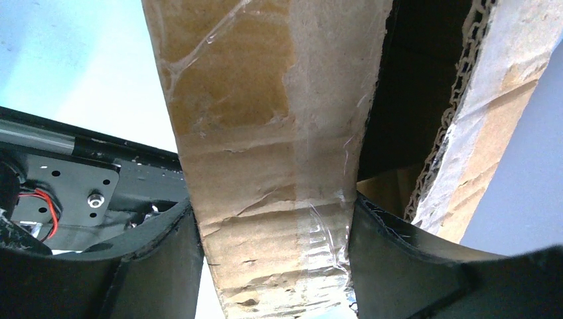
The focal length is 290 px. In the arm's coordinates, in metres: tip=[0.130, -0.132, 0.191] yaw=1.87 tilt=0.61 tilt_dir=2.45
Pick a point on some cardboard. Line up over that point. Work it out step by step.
Cardboard: at (268, 63)
Spot straight below the gripper: (278, 194)
Gap right in the picture ~ -0.019 m
Gap up in the picture ~ 0.075 m
Picture right, in the arm's axes = (cos(yaw), sin(yaw)) = (cos(1.87), sin(1.87)) = (-0.295, 0.956)
Picture up, in the arm's axes = (-sin(yaw), cos(yaw)) = (-0.956, -0.295)
Move = gap right * picture right + gap up * picture up = -0.019 * (-0.295, 0.956) + 0.075 * (-0.956, -0.295) = (-0.066, -0.040) m
New position = tip + move = (0.130, -0.132) + (-0.066, -0.040) = (0.064, -0.172) m
Distance to move = sqrt((-0.066)**2 + (-0.040)**2) = 0.077 m
Lined up to begin with (within 0.02 m)? 0.077 >= 0.02, so no
